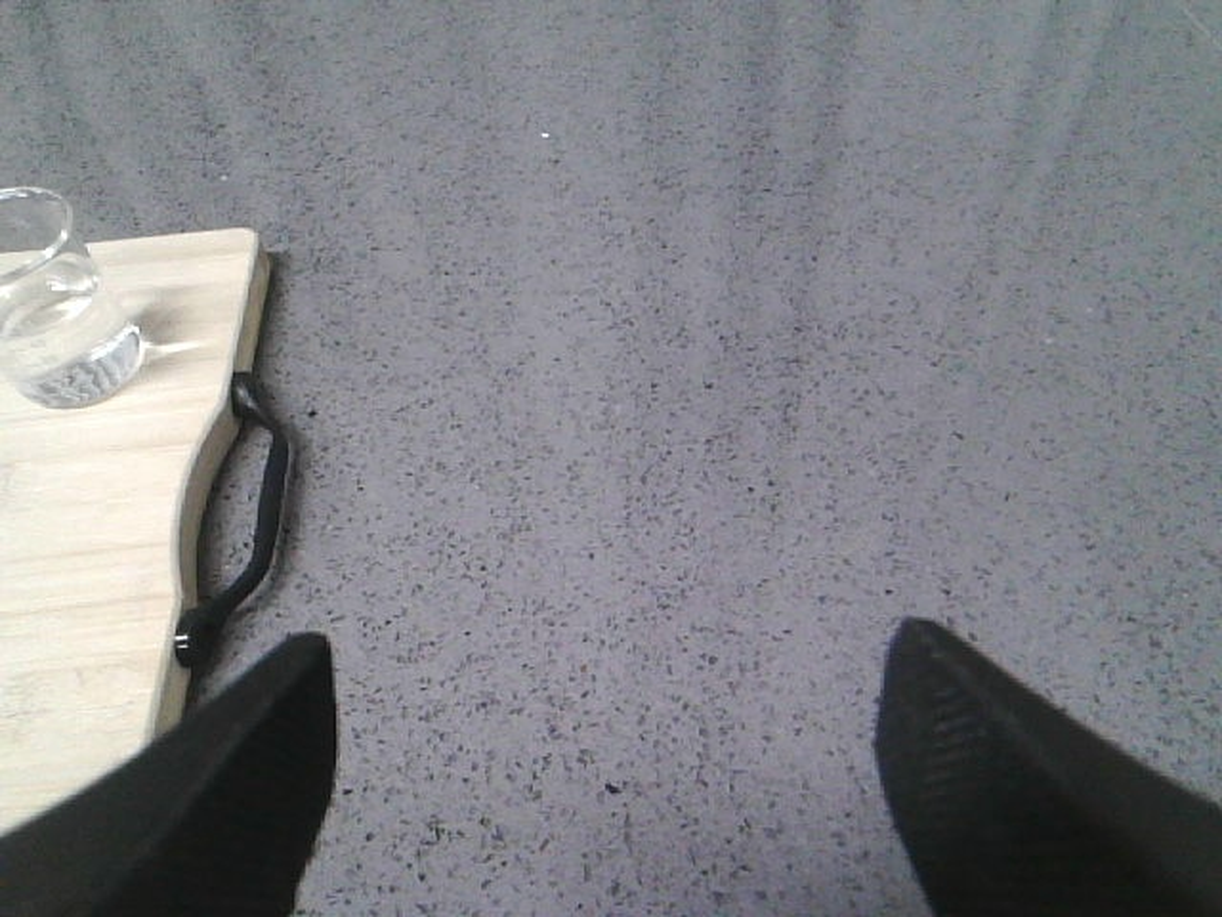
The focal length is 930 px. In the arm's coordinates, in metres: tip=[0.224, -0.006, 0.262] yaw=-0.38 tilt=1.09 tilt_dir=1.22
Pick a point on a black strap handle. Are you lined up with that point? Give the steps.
Black strap handle: at (201, 625)
Going straight down, the gripper lands: below the image
Error right in the image: about -0.133 m
Error up in the image: about 0.095 m
Image right, in the arm's axes = (cos(yaw), sin(yaw)) = (cos(-0.38), sin(-0.38)) = (0.929, -0.371)
Image up, in the arm's axes = (-sin(yaw), cos(yaw)) = (0.371, 0.929)
Move = error right * image right + error up * image up = -0.133 * (0.929, -0.371) + 0.095 * (0.371, 0.929) = (-0.088, 0.138) m
New position = tip + move = (0.224, -0.006) + (-0.088, 0.138) = (0.136, 0.132) m
Length of the move = sqrt((-0.088)^2 + 0.138^2) = 0.164 m
Lined up (within 0.02 m)? 0.164 >= 0.02, so no
